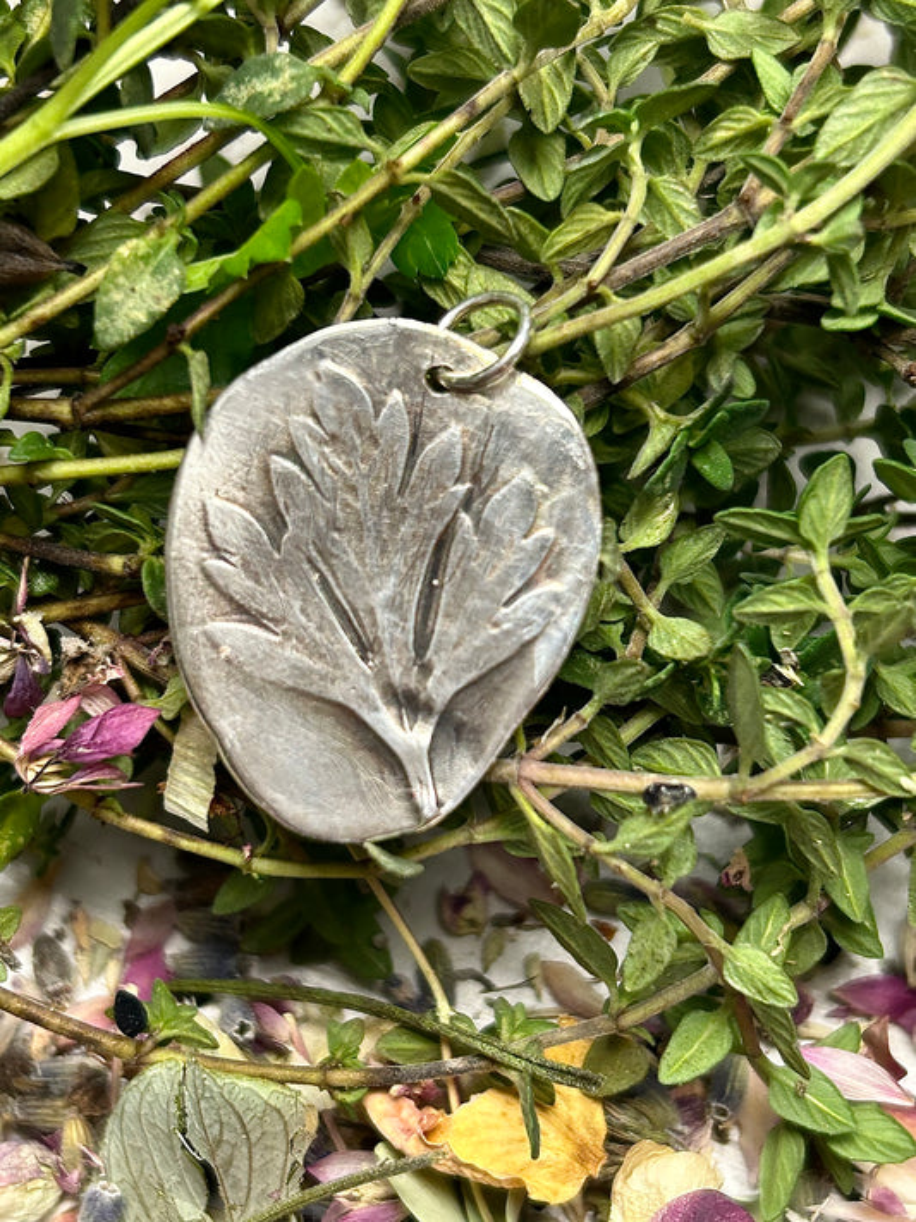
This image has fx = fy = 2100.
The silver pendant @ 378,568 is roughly 2.5 cm across.
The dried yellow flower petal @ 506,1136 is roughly 1.0 cm across.
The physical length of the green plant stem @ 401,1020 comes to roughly 2.9 cm.
